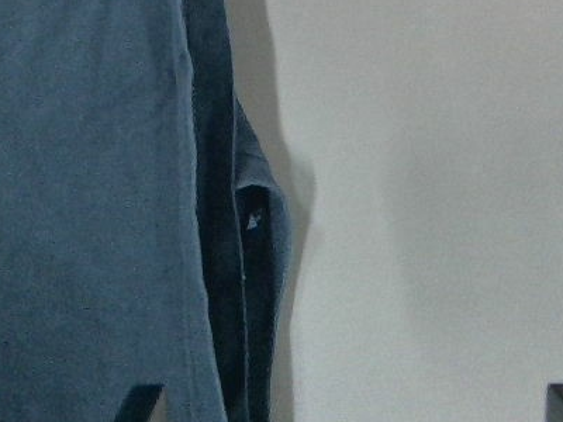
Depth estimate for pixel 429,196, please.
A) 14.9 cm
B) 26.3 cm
B) 26.3 cm
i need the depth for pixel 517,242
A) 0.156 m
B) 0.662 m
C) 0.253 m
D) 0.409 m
C) 0.253 m
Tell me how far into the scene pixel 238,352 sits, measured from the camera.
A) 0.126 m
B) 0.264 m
B) 0.264 m
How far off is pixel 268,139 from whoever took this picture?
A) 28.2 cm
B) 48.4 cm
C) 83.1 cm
A) 28.2 cm
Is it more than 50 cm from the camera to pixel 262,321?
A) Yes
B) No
B) No
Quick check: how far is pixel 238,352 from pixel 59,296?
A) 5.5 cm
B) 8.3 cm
B) 8.3 cm
